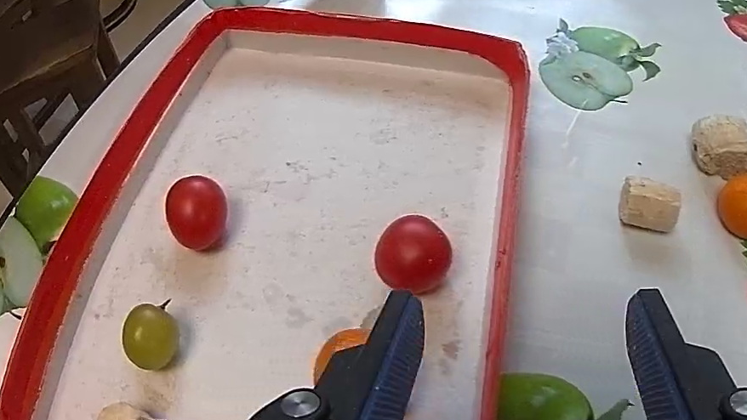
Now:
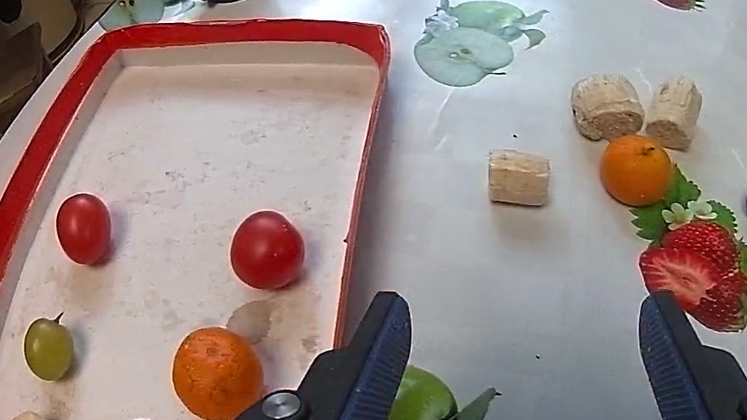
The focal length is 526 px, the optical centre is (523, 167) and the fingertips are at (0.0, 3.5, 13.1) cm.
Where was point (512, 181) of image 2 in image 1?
[648, 207]
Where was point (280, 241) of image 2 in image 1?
[433, 247]
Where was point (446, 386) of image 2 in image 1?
[584, 395]
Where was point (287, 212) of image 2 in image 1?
[431, 218]
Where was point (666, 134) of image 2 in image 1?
out of view
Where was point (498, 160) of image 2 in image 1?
[637, 186]
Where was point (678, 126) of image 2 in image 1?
out of view
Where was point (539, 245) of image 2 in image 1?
[666, 269]
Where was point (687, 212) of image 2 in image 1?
out of view
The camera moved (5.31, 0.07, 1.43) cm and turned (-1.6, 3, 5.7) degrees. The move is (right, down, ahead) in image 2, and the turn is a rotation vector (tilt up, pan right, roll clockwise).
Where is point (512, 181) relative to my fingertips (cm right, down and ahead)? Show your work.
Match in image 1: (648, 207)
Lens distortion: small
Without the rotation = (648, 207) rotated by (1.6, -3, -5.7) degrees = (622, 181)
Disparity in x = 622 - 512 = 110 px
Pixels from centre = 622 - 523 = 99 px
Depth = (focal length * move right - pixels from centre * move ahead) / disparity = (526 * 5.31 - 99 * 1.43) / 110 = (2793.06 - 141.57) / 110 = 2651.49 / 110 = 24.1 cm
Right of the camera = (x - centre x) * depth / focal length = (512 - 523) * 24.1 / 526 = -0.5 cm
Down from the camera = (y - centre y) * depth / focal length = (181 - 167) * 24.1 / 526 = 0.6 cm
Offset = (right, down, depth) - fingertips = (-0.5, 0.6, 24.1) - (0.0, 3.5, 13.1) = (-0.5, -2.9, 11.0) cm
Between the fingers? no
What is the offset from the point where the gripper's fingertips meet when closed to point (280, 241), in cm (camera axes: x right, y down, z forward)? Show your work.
Match in image 1: (433, 247)
Lens distortion: too large to triangulate
Depth ≈ 19.4 cm
Right of the camera ≈ -9.8 cm
Down from the camera ≈ 3.0 cm
Offset = (right, down, depth) - fingertips = (-9.8, 3.0, 19.4) - (0.0, 3.5, 13.1) = (-9.8, -0.5, 6.3) cm
Between the fingers? no
